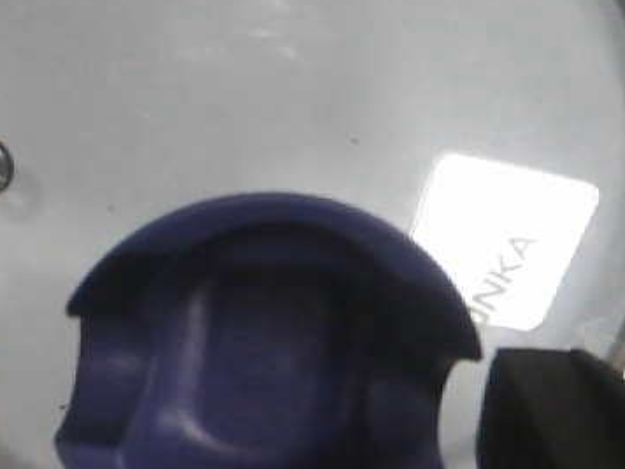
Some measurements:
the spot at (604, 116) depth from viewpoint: 6.8 in
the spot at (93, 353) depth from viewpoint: 4.7 in
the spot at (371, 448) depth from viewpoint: 5.1 in
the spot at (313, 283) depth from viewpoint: 4.9 in
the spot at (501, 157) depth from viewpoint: 6.8 in
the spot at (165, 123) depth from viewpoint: 6.4 in
